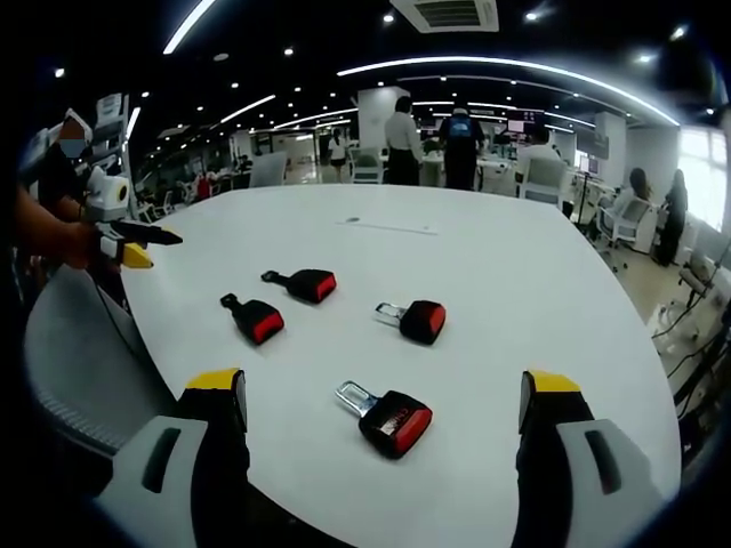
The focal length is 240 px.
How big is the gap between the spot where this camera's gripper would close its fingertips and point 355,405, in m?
0.106

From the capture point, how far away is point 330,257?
0.497m

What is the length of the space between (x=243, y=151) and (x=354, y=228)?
21.834ft

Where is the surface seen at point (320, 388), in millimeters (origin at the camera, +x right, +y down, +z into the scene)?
(-54, 125, 225)

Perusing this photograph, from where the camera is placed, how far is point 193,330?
0.979ft

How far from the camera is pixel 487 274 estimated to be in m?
0.403

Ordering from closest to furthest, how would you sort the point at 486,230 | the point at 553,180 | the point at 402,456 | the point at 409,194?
the point at 402,456
the point at 486,230
the point at 409,194
the point at 553,180

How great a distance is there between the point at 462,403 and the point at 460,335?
0.330 ft

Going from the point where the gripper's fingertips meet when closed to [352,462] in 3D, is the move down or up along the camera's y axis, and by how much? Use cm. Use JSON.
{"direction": "down", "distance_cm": 10.1}

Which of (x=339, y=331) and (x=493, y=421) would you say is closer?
(x=493, y=421)

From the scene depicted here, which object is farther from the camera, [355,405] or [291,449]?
[355,405]

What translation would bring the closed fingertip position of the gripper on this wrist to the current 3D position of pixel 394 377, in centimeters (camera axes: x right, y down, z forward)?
(1.9, 5.3, 11.0)

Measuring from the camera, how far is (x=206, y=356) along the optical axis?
254 millimetres

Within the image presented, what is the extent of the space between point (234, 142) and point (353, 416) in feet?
23.474

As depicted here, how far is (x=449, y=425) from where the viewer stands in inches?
7.05

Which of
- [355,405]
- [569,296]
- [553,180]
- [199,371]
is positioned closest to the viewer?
[355,405]

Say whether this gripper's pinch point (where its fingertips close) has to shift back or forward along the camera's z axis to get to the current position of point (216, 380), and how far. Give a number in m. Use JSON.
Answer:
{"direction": "back", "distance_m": 0.067}

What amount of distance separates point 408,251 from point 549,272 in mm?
307

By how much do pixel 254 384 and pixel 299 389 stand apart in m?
0.057

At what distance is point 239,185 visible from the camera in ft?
13.308

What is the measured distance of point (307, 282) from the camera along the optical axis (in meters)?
0.360

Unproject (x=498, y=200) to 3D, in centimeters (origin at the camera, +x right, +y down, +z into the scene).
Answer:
(55.1, -30.0, 92.5)

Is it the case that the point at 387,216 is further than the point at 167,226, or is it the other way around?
the point at 167,226

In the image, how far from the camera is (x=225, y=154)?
5.161 metres

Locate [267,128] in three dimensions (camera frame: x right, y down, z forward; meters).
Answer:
(-2.995, -4.018, 5.591)

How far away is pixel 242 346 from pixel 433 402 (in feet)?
0.802

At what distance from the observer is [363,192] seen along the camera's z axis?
43.08 inches
